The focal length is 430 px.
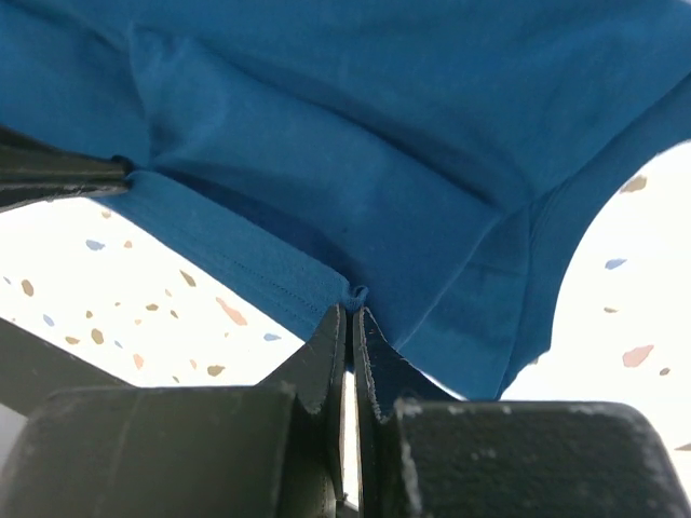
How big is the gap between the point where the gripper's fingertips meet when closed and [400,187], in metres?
0.076

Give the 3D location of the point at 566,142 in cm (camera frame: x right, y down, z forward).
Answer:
(9.4, -5.4, 18.7)

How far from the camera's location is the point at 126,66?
0.237 metres

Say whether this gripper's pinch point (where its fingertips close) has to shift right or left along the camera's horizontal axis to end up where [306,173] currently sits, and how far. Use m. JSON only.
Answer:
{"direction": "left", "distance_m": 0.022}

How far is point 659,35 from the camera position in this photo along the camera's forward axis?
163 mm

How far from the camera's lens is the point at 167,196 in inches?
7.40

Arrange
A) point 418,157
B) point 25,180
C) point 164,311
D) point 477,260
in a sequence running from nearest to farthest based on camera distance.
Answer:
point 25,180 → point 418,157 → point 477,260 → point 164,311

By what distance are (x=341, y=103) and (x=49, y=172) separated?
128mm

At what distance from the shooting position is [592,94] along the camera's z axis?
0.176 meters

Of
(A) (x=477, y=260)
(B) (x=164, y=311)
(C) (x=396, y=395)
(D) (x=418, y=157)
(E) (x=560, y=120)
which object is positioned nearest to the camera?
(C) (x=396, y=395)

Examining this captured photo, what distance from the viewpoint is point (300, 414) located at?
0.132 ft

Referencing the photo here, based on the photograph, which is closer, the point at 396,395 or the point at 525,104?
the point at 396,395

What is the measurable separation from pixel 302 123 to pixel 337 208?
4.5 centimetres

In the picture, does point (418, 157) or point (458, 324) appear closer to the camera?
point (418, 157)

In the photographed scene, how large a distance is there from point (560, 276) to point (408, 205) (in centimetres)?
9.5

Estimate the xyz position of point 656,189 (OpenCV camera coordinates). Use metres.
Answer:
(0.144, -0.036, 0.200)

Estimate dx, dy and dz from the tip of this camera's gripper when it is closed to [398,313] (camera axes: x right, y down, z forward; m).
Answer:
(0.021, 0.003, 0.037)

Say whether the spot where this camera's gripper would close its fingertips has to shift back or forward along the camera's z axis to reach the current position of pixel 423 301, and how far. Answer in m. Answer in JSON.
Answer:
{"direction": "forward", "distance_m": 0.045}

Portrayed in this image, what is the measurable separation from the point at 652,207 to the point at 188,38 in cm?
24.4

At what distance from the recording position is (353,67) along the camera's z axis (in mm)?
199

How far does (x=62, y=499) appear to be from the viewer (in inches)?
1.15

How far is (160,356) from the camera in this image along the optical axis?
13.45 inches

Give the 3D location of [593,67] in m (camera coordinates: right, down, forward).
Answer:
(0.098, -0.081, 0.172)

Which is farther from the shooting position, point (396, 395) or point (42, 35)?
point (42, 35)

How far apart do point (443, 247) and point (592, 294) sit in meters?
0.096

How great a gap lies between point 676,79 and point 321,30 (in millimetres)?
151

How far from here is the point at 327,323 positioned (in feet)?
0.414
